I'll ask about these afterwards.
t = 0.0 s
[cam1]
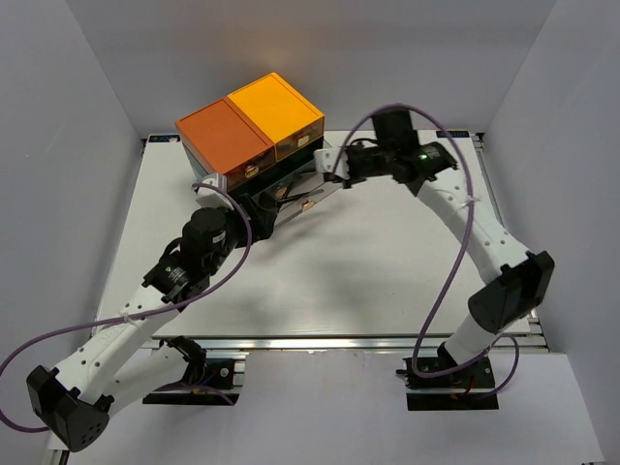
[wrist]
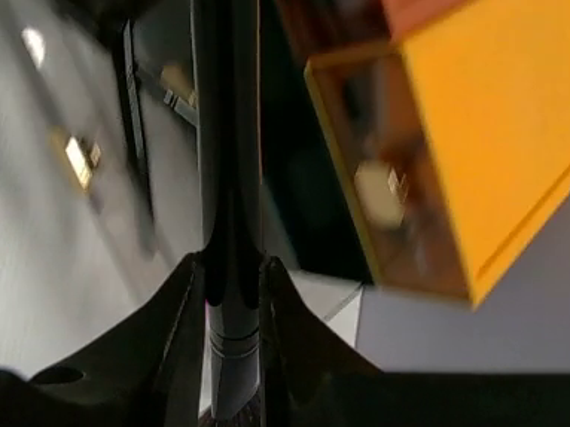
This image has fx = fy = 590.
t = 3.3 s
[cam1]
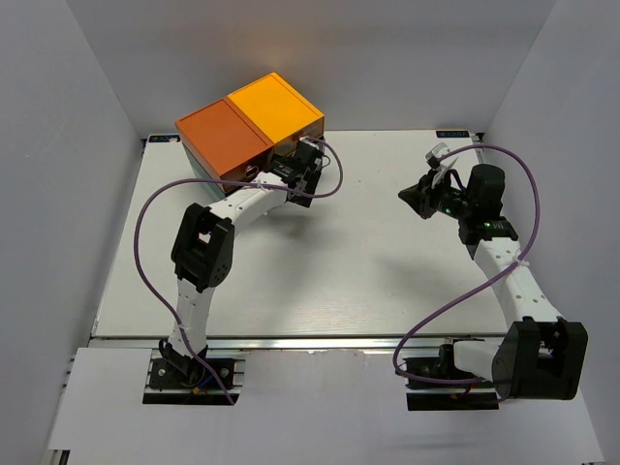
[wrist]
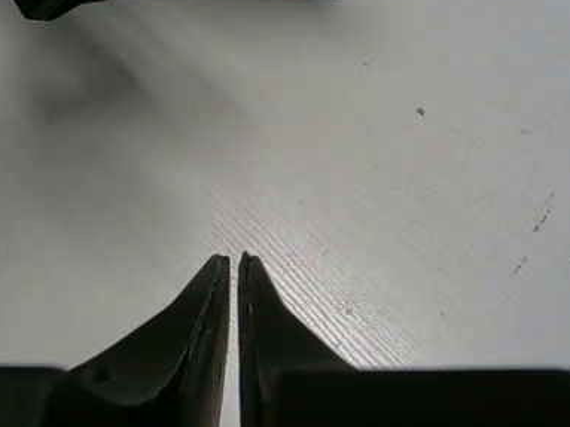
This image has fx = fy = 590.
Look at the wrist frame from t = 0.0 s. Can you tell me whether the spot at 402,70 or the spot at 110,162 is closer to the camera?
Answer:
spot at 402,70
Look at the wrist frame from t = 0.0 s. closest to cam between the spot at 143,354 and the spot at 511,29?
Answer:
spot at 143,354
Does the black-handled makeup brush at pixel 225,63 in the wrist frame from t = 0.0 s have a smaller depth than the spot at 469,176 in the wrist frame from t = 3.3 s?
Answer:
yes
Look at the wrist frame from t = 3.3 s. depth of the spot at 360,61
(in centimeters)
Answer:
44.4
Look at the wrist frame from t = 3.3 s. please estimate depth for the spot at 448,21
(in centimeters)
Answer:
45.9
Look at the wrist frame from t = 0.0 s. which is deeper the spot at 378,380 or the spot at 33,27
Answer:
spot at 33,27
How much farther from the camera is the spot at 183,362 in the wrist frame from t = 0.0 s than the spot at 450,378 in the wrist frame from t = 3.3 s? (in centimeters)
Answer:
6.0
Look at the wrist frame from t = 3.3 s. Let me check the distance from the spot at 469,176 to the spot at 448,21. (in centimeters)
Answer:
13.6
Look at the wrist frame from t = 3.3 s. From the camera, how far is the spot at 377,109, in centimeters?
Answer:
42.7
